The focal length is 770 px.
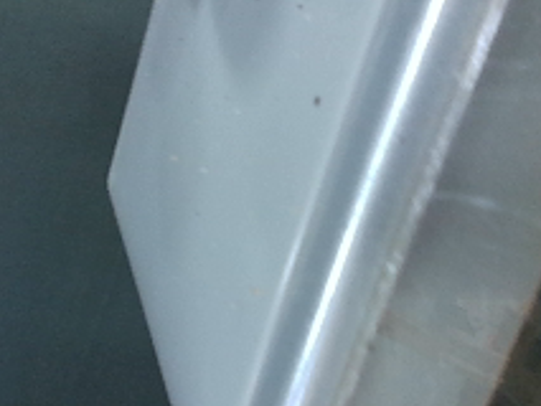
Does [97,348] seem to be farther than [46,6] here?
Yes

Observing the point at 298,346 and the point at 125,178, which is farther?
the point at 125,178

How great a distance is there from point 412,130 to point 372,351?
27 mm

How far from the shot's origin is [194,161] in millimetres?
164

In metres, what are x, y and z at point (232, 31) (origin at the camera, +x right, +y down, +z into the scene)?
(-0.008, -0.034, 0.155)

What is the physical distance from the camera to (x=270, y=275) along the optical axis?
0.361 feet

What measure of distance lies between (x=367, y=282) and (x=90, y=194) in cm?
44.5

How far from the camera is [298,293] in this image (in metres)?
0.101

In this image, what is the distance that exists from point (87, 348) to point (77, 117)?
0.205 m

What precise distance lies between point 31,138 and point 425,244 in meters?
0.430

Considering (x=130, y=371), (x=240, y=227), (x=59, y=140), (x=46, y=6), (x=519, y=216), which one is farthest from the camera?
(x=130, y=371)

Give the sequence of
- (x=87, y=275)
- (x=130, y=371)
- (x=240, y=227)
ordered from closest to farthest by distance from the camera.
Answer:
1. (x=240, y=227)
2. (x=87, y=275)
3. (x=130, y=371)

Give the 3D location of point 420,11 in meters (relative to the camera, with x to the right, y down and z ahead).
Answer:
(0.017, -0.021, 0.089)

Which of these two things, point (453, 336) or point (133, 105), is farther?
point (133, 105)

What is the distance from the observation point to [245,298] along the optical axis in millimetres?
117

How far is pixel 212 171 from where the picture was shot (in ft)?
0.491

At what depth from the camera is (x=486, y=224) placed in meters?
0.090

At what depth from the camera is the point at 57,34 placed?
0.449 meters

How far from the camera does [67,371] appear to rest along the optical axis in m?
0.609

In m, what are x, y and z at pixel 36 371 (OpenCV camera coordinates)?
(-0.183, 0.132, 0.603)

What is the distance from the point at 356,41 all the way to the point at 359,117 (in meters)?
0.011

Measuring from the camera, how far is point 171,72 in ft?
0.667

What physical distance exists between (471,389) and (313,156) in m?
0.036
